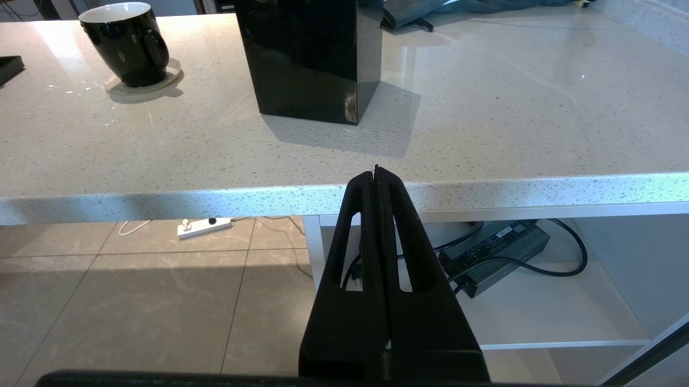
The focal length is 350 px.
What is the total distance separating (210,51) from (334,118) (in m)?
0.324

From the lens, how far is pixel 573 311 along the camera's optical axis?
0.601 metres

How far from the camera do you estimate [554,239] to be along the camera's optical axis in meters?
0.711

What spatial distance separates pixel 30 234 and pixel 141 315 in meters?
0.743

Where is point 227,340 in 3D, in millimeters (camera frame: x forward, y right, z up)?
(1048, -364, -444)

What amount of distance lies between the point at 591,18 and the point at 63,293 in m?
1.679

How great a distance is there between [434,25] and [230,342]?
39.23 inches

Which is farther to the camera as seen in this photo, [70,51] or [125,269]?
[125,269]

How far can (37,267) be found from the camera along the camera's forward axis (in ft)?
4.223

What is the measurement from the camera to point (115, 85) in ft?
1.646

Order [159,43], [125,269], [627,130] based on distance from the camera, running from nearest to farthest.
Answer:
[627,130] < [159,43] < [125,269]

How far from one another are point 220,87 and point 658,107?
0.537m

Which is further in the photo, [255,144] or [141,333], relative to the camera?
[141,333]

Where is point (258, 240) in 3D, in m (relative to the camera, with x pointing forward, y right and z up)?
(1.304, -0.337, -0.175)

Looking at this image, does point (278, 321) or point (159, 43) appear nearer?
point (159, 43)

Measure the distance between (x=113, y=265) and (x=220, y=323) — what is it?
516 mm

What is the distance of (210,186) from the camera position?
0.319m

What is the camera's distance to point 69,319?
1.133m

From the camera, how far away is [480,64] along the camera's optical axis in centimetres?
49.7

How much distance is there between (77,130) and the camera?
0.413 metres

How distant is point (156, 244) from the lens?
1324 millimetres

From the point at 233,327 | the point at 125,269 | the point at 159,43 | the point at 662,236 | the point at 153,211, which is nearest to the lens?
the point at 153,211

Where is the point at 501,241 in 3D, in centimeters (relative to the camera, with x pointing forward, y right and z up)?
(65.9, 28.9, -9.0)
